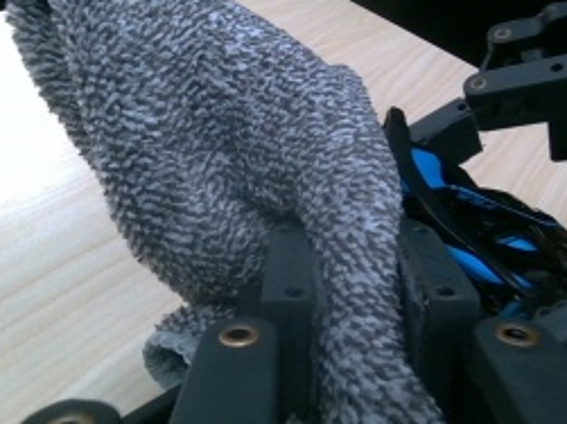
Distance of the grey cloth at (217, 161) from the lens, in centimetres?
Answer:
11.2 centimetres
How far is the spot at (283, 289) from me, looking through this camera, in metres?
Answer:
0.078 metres
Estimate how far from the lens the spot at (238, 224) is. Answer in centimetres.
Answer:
11.0 centimetres
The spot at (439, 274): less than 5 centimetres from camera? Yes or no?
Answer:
no
